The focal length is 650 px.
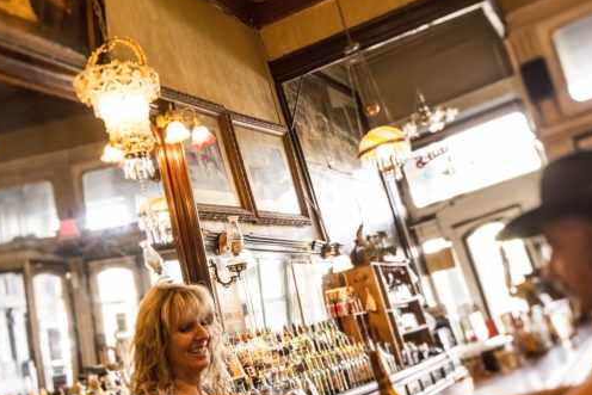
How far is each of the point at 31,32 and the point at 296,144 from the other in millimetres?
3179

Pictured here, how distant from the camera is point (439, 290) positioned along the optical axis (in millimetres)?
10446

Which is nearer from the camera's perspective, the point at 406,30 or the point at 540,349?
the point at 540,349

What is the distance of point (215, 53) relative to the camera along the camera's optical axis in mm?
5612

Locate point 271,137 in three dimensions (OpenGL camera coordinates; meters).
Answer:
(-0.22, 0.53, -6.02)

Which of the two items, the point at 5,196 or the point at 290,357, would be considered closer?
the point at 5,196

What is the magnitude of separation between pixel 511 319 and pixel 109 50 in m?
3.26

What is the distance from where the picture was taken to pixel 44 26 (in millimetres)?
3603

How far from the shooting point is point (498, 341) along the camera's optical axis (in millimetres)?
4305

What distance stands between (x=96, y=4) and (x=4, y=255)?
1687mm

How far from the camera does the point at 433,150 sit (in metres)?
10.1

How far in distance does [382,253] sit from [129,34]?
144 inches

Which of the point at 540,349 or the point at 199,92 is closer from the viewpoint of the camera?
the point at 540,349

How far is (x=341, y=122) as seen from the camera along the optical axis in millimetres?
8248

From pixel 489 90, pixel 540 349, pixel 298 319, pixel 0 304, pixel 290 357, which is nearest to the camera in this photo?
pixel 0 304

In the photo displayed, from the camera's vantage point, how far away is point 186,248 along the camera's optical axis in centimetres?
425

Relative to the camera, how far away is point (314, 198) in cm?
631

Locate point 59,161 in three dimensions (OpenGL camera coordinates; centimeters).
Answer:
(-130, 19, -365)

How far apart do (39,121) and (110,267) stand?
874 millimetres

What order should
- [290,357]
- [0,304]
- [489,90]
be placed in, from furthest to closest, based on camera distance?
[489,90] → [290,357] → [0,304]

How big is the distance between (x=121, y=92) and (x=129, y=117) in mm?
121

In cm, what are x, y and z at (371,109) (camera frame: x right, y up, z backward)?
(86, 98, -743)

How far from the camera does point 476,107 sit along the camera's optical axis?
9.63 meters
